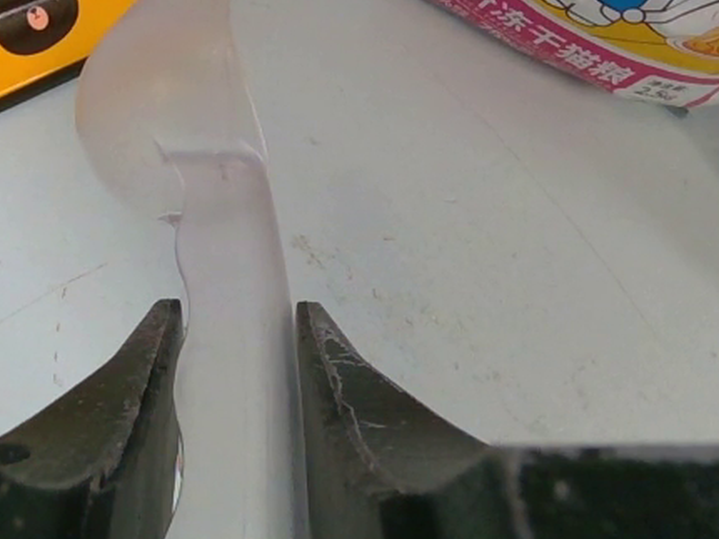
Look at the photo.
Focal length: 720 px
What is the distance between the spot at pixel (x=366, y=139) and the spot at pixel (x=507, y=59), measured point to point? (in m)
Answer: approx. 0.141 m
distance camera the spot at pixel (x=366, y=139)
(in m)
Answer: approx. 0.466 m
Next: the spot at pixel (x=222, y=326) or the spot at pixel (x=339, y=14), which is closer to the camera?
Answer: the spot at pixel (x=222, y=326)
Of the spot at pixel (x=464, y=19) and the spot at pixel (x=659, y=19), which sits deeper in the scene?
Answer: the spot at pixel (x=464, y=19)
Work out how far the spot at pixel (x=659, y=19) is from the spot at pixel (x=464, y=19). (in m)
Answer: approx. 0.146 m
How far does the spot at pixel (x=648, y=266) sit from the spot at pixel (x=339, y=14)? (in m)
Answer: approx. 0.269 m
